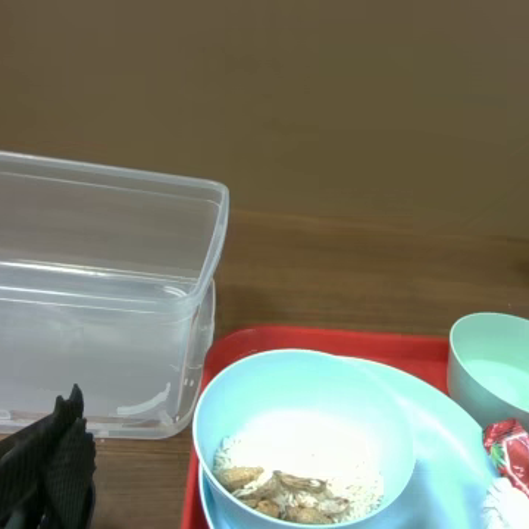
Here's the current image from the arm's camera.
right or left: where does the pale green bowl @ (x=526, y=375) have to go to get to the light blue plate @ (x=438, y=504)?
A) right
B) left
B
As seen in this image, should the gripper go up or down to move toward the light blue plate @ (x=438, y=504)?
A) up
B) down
B
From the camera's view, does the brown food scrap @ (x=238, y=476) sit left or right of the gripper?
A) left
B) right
A
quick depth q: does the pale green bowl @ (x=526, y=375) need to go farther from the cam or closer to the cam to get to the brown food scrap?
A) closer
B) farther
A
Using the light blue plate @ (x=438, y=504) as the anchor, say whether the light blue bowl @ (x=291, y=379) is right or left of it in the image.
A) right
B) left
B
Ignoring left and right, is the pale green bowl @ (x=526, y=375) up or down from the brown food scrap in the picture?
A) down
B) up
B
